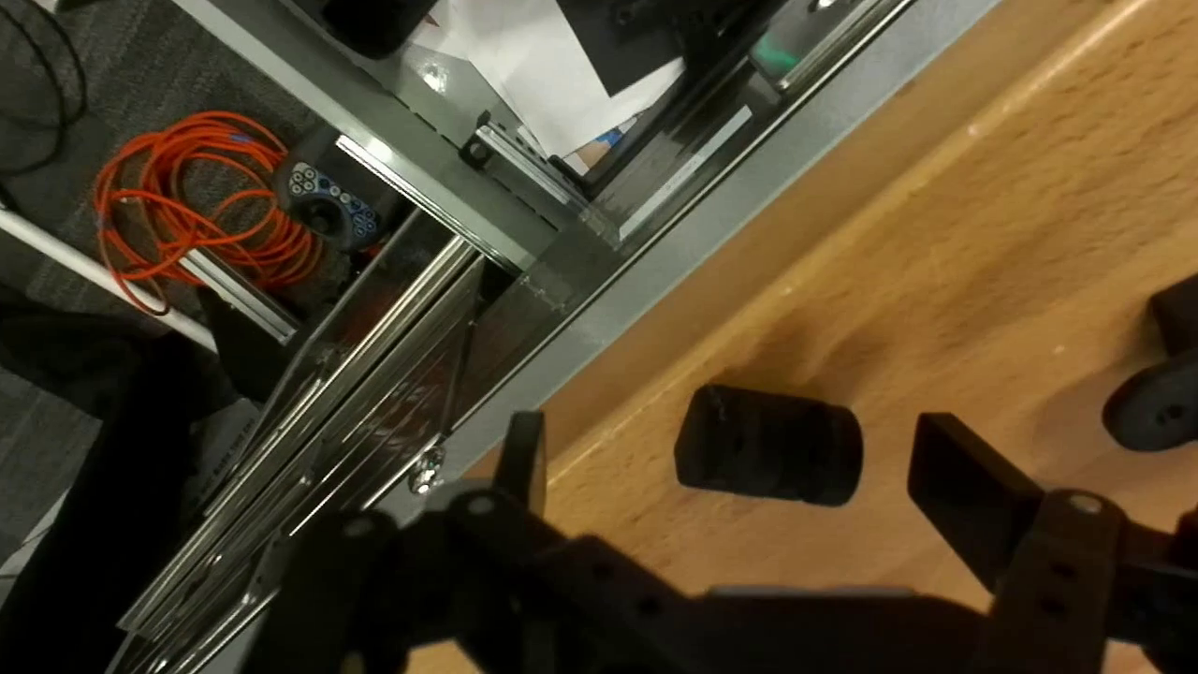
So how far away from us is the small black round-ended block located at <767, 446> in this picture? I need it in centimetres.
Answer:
17.0 centimetres
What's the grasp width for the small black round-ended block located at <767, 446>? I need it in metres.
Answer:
0.026 metres
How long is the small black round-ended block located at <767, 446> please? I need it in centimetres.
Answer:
4.6 centimetres
